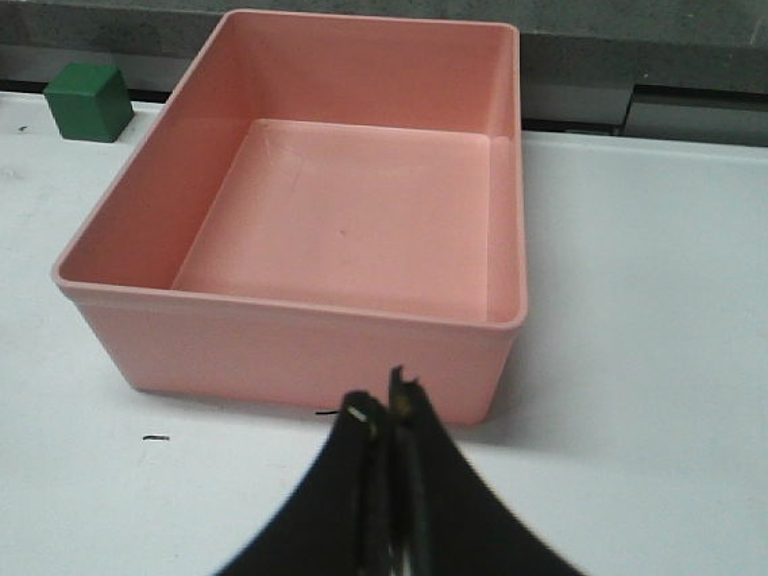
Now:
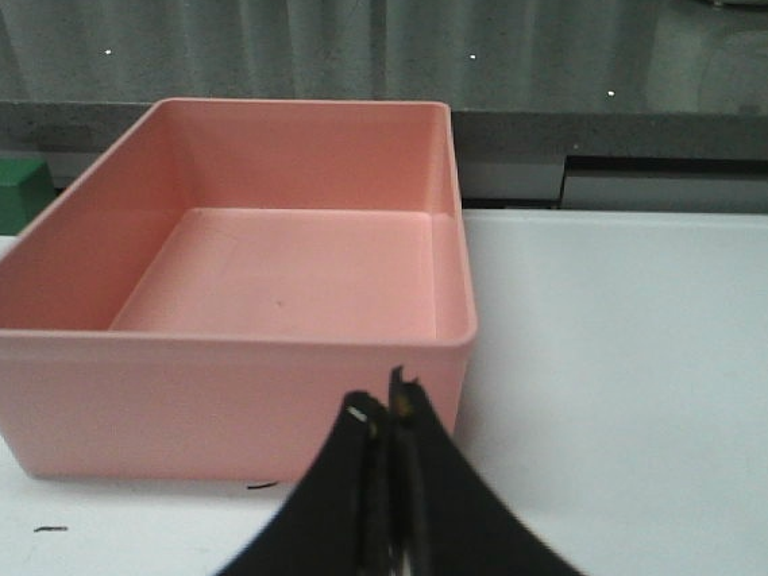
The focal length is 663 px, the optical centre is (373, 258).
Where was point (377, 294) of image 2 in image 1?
[433, 226]
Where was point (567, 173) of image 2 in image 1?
[634, 99]
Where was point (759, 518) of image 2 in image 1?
[763, 473]
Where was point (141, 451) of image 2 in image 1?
[227, 380]
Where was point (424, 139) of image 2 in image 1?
[490, 63]
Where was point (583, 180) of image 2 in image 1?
[650, 107]
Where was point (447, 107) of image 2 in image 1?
[516, 30]
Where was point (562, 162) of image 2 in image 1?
[629, 89]
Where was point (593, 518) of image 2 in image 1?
[613, 462]
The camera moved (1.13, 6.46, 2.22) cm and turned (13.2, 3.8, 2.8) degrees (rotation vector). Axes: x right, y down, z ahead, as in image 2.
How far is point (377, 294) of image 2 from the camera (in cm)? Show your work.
Same point in image 1: (433, 226)
Lens distortion: small
With the camera's turn undone = (433, 226) rotated by (-13.2, -3.8, -2.8) degrees = (391, 378)
Shift in y = 378 − 294 = 84 px
Pixels from centre = 378 − 258 = 120 px
Depth = (focal length × move down − pixels from centre × move ahead) ÷ shift = (663 × 6.46 − 120 × 2.22) ÷ 84 = (4282.98 − 266.4) ÷ 84 = 4016.58 ÷ 84 = 47.8 cm
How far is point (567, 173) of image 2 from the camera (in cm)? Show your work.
Same point in image 1: (634, 99)
Lens distortion: small
With the camera's turn undone = (634, 99) rotated by (-13.2, -3.8, -2.8) degrees = (574, 246)
Shift in y = 246 − 173 = 73 px
Pixels from centre = 246 − 258 = -12 px
Depth = (focal length × move down − pixels from centre × move ahead) ÷ shift = (663 × 6.46 − (-12) × 2.22) ÷ 73 = (4282.98 − (-26.64)) ÷ 73 = 4309.62 ÷ 73 = 59.0 cm
